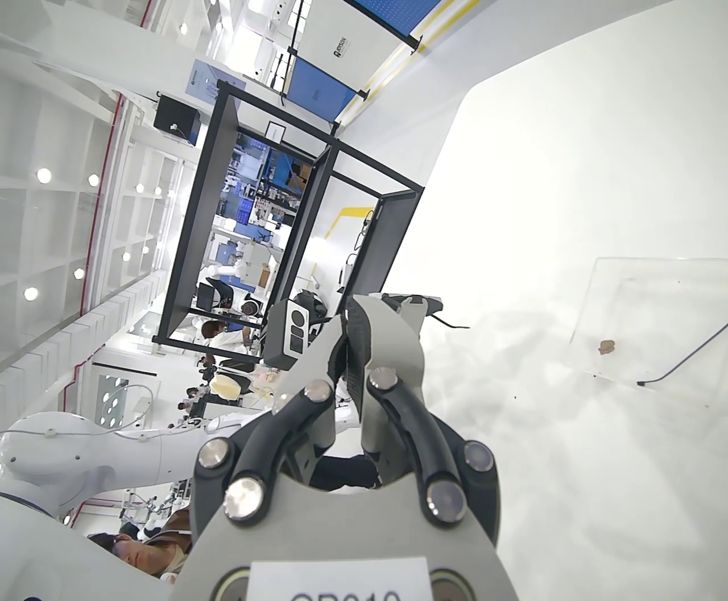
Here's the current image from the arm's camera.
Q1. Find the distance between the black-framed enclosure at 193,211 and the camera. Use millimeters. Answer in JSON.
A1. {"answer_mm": 788}

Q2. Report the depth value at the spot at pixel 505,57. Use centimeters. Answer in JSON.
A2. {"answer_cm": 145.5}

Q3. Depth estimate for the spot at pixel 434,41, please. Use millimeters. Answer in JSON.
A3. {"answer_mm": 2422}

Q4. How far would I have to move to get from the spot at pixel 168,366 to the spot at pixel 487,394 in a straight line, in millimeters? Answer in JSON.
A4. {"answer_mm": 5224}

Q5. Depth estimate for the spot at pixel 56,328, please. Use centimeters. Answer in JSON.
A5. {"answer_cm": 383.0}

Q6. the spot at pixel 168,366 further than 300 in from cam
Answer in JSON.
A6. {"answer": false}

